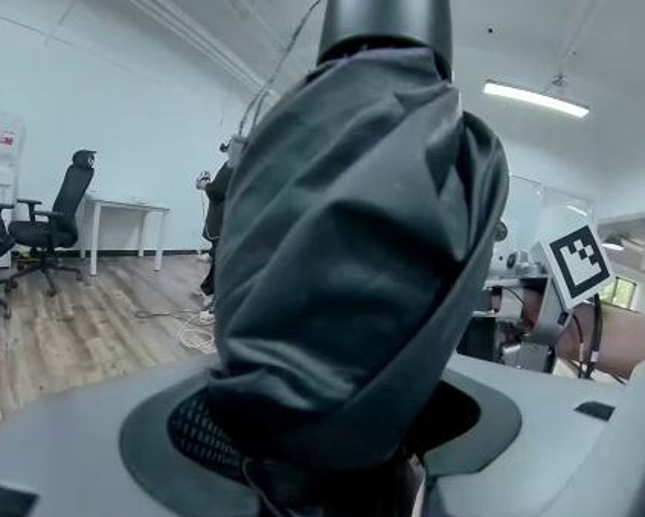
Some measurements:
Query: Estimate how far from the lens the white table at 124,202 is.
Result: 206 cm
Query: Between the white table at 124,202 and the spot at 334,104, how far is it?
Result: 304 cm
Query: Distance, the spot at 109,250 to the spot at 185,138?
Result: 183 cm
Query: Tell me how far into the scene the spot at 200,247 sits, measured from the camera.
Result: 359 cm
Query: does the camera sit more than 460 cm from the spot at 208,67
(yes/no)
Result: no
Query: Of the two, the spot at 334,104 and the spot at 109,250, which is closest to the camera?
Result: the spot at 334,104
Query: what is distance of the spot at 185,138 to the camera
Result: 271 cm
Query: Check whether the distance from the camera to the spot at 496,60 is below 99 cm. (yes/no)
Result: no
